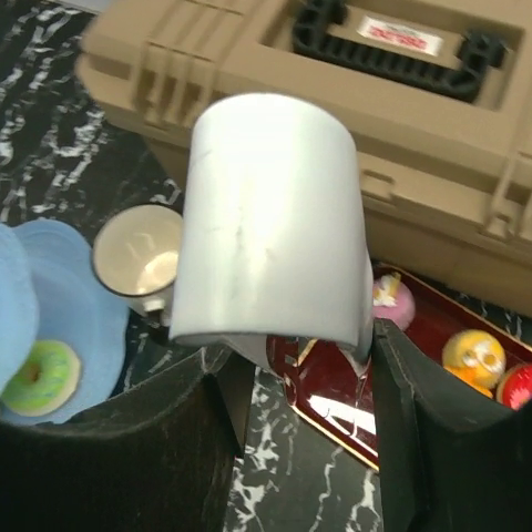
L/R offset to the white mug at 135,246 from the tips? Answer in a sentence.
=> I'd say 162 millimetres to the left.
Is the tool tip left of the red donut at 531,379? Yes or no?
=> Yes.
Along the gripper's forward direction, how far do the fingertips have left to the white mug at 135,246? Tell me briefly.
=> 198 millimetres or so.
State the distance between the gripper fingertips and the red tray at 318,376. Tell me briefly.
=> 310 millimetres in a straight line.
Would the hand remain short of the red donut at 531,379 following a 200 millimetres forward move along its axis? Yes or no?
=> No.
